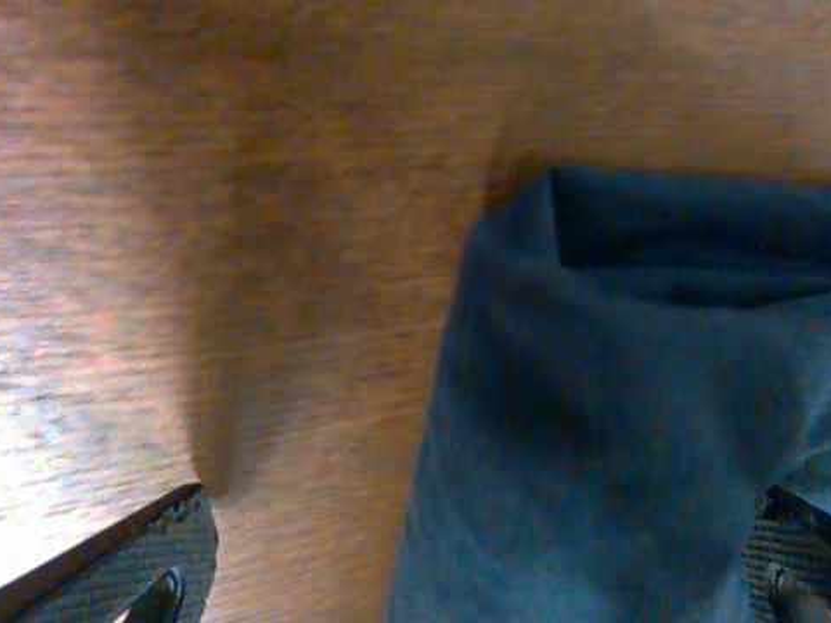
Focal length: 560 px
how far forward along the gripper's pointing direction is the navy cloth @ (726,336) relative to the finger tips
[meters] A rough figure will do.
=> 0.03 m.
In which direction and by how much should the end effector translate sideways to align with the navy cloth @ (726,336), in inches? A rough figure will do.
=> 2 in right.
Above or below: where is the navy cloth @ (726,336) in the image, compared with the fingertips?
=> Above.
